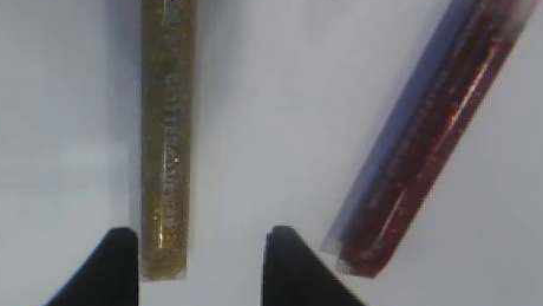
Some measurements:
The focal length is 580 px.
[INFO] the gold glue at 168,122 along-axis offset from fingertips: 1.6 in
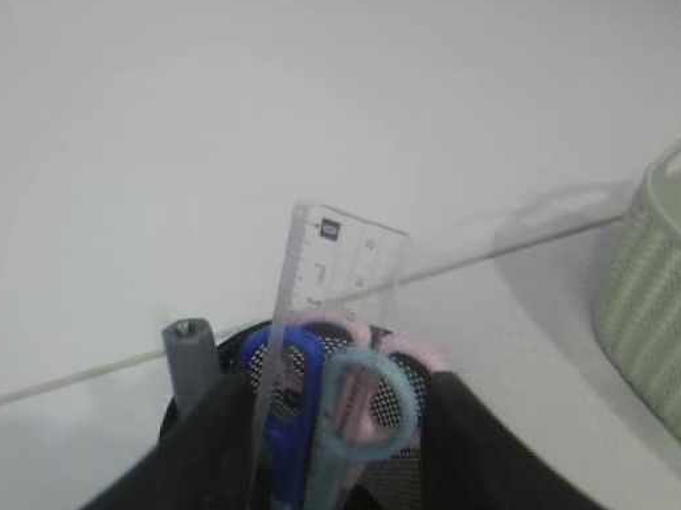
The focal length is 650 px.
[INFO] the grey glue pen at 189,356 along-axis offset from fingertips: 1.2 in
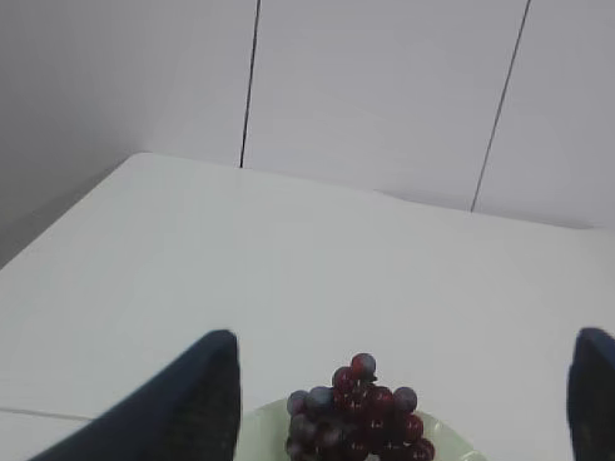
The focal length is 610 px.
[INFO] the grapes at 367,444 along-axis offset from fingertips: 8.1 in
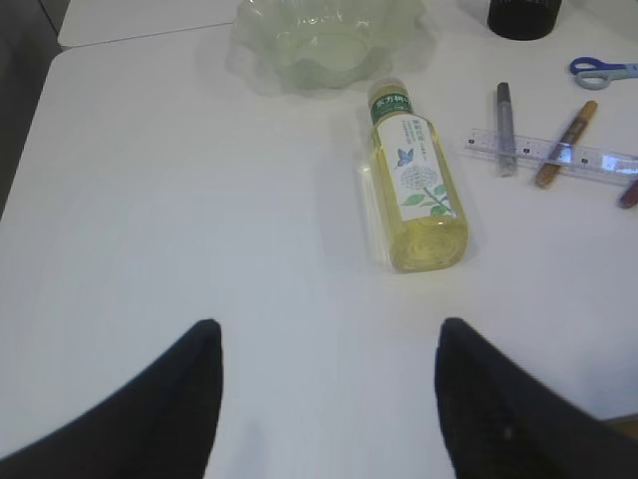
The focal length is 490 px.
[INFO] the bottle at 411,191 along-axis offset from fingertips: 10.6 in
